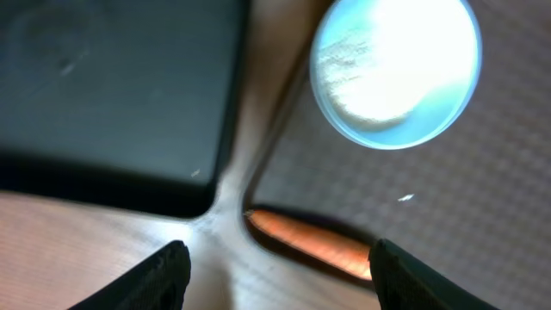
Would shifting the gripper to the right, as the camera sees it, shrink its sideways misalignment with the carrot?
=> Yes.
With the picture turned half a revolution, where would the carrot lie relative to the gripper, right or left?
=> Left.
